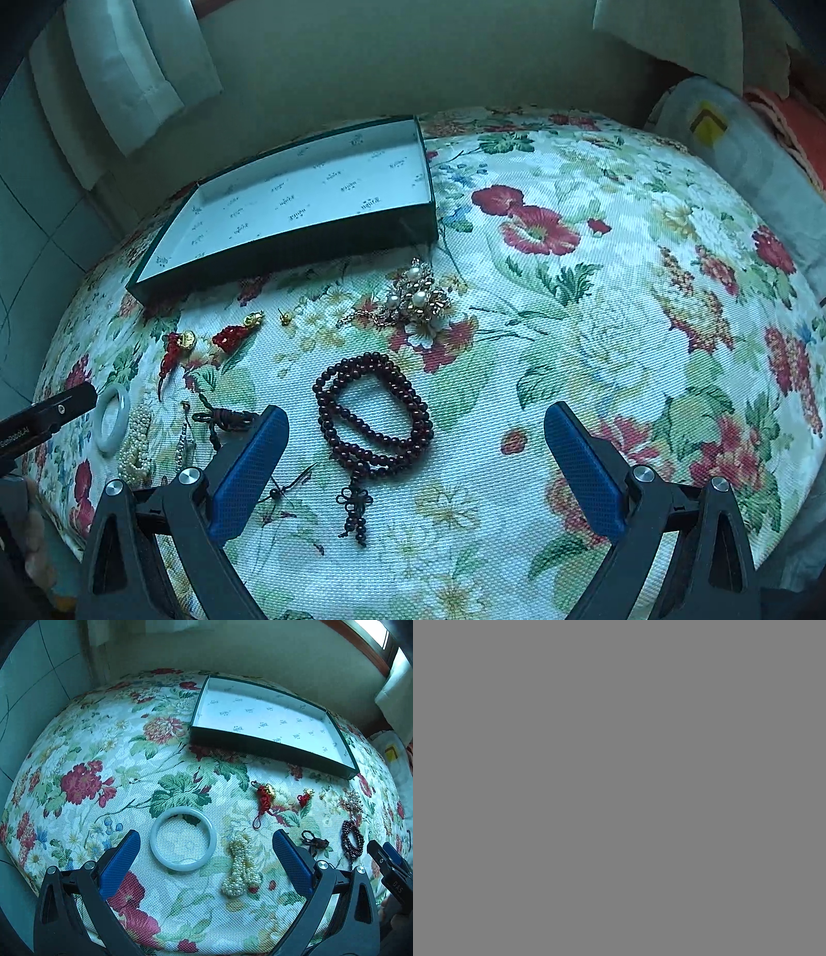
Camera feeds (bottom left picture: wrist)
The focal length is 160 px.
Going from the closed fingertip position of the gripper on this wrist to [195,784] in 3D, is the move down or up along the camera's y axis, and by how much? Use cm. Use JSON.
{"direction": "up", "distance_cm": 3.8}

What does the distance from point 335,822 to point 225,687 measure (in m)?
0.35

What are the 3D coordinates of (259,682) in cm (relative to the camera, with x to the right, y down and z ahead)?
(16.2, -32.1, 39.2)

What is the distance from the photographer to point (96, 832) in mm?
150

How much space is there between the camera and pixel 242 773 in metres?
0.21

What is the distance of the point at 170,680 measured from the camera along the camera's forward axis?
38.0 centimetres

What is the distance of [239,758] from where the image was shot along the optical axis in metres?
0.22

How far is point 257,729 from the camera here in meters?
0.26

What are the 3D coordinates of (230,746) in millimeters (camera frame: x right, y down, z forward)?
(34, -57, 219)

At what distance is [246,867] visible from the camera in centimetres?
13.8

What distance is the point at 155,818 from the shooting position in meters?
0.17

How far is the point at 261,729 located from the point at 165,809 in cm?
21.2

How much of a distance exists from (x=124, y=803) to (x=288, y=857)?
0.18 meters

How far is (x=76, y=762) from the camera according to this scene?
0.20 metres

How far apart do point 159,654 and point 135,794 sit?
0.54 meters

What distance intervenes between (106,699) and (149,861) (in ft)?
1.24

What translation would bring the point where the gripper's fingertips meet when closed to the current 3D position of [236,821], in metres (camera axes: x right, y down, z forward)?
(0.035, 0.004, 0.044)

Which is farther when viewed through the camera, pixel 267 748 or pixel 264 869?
pixel 267 748

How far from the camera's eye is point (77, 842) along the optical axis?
0.14m

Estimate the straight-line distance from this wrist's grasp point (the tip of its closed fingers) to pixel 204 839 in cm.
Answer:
3.7

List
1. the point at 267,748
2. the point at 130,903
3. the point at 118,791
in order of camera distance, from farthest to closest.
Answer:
the point at 267,748, the point at 118,791, the point at 130,903

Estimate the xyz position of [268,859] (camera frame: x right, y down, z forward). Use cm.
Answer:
(6.9, 8.0, 15.5)

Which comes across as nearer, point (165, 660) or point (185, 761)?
point (185, 761)

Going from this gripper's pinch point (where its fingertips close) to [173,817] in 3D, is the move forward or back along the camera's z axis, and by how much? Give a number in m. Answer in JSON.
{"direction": "forward", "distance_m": 0.041}

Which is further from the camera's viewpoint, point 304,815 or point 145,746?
point 145,746

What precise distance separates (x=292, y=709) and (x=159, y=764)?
1.123ft

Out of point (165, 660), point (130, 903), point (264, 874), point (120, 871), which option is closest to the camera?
point (120, 871)
